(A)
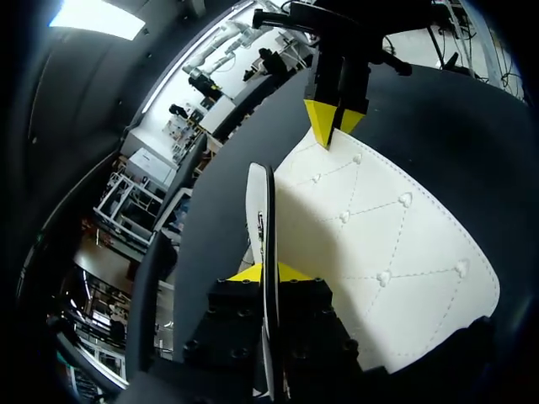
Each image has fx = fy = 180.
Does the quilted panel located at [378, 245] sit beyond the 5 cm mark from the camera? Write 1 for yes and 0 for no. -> 1
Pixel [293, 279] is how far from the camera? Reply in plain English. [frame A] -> 8.9 cm from the camera.
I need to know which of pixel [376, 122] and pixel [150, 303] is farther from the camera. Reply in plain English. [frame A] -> Pixel [150, 303].
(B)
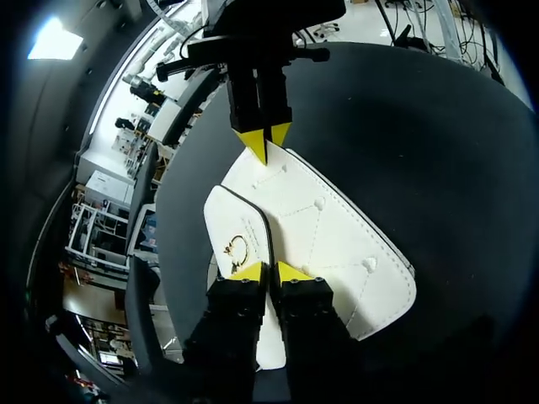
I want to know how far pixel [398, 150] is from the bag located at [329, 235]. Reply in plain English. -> roughly 11.3 cm
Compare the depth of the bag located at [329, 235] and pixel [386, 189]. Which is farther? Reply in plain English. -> The farther one is pixel [386, 189].
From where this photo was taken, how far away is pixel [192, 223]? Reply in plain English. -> Maybe 34.5 cm.
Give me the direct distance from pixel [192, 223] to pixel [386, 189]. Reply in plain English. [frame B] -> Best guess: 34.5 cm.
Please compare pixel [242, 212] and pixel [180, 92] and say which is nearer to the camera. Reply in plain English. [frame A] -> Pixel [242, 212] is closer.
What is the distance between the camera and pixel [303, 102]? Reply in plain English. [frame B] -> The camera is 23.7 cm from pixel [303, 102].
